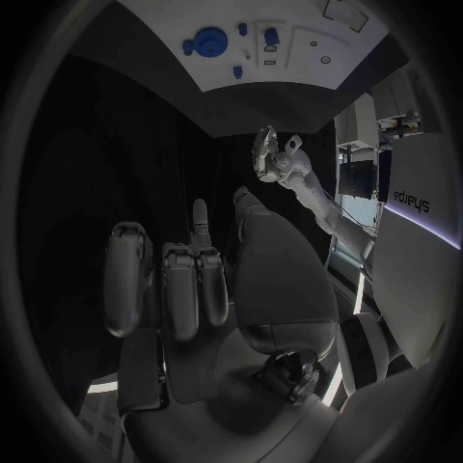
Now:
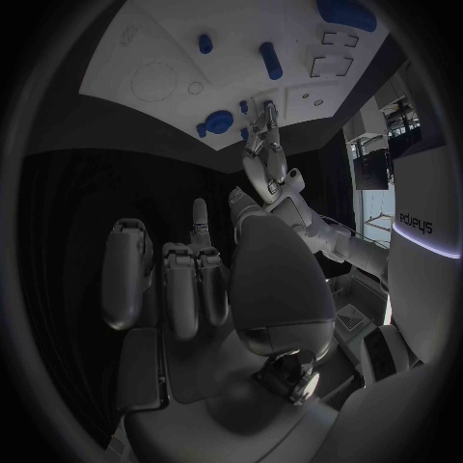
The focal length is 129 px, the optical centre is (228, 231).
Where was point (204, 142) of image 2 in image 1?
[188, 72]
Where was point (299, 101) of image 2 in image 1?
[305, 49]
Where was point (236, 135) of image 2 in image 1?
[228, 72]
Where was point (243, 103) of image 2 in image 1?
[243, 26]
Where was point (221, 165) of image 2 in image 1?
[204, 119]
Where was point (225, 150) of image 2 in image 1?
[211, 96]
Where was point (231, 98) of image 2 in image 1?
[230, 16]
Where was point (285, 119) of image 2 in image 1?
[285, 69]
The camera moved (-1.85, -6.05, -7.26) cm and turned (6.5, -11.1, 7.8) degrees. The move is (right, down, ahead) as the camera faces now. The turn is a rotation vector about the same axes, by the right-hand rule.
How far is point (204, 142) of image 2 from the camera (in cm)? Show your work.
Same point in image 1: (188, 72)
Lens distortion: too large to triangulate
Depth by eye ≈ 33.0 cm
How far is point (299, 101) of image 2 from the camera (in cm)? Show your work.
Same point in image 1: (305, 49)
Lens distortion: too large to triangulate
Depth by eye ≈ 19.8 cm
